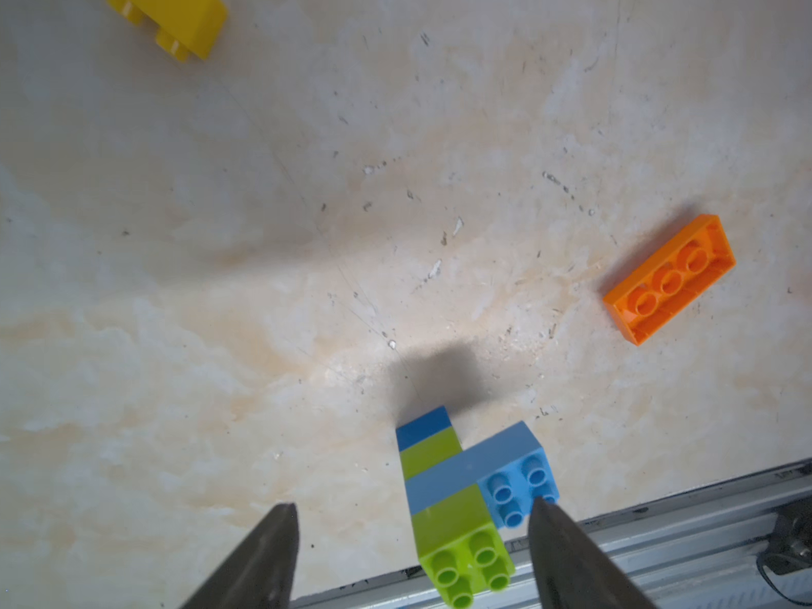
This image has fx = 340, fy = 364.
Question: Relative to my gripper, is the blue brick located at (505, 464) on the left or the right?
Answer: Right

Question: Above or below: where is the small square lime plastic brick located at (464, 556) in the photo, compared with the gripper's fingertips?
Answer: Below

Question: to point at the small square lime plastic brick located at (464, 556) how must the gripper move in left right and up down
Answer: Right by 2.2 cm / down by 4.8 cm

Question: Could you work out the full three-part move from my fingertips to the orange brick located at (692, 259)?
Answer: Right by 15.0 cm / up by 3.3 cm / forward by 11.2 cm

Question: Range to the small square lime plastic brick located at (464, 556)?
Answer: Approximately 13.3 cm

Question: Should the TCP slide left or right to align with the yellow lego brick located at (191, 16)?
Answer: Left

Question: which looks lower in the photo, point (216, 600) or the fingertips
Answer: Point (216, 600)

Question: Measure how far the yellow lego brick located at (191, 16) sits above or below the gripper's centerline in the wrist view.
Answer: Up by 12.1 cm

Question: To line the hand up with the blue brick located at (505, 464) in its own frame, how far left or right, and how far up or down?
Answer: Right by 4.3 cm / down by 3.2 cm

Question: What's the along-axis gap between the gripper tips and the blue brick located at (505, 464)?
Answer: Approximately 4.5 cm

